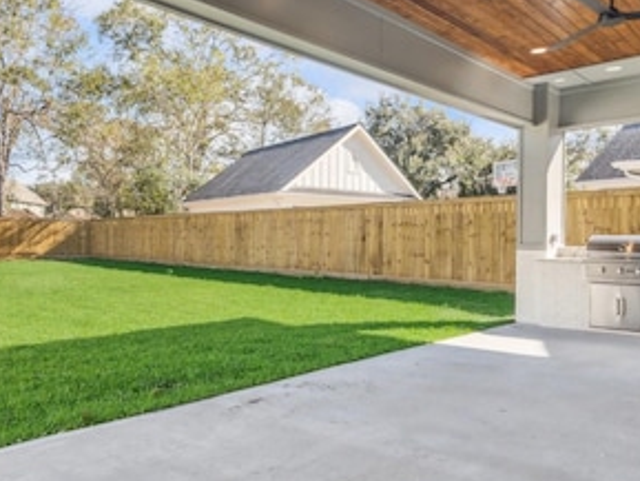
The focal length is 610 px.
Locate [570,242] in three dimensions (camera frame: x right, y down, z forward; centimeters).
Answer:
(339, 3, 847)

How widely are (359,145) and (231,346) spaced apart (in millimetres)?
13206

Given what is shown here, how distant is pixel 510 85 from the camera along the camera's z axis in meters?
6.54

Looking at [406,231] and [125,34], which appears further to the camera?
[125,34]

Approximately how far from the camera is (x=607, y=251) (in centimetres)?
620

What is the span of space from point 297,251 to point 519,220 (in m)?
5.82

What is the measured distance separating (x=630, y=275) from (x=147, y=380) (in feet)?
15.2

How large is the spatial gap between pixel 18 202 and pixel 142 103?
9268mm

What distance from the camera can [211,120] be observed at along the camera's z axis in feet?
71.3

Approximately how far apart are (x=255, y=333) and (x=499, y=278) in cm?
493

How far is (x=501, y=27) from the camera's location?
501cm

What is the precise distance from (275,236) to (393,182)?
7.33 meters

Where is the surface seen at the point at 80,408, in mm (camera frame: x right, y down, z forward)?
(-1331, 933, 3338)

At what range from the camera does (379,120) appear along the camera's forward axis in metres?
23.6

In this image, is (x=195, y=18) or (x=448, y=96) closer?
(x=195, y=18)

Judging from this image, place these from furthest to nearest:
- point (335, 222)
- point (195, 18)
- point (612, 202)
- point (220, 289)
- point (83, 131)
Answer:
point (83, 131) → point (335, 222) → point (220, 289) → point (612, 202) → point (195, 18)

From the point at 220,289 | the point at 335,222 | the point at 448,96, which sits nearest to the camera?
the point at 448,96

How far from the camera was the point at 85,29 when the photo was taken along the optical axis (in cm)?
1898

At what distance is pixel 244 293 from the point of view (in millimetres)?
9134

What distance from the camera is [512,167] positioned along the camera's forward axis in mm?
8991

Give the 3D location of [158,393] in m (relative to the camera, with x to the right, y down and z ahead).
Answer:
(-1.00, 0.94, 3.71)

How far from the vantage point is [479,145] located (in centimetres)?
2181
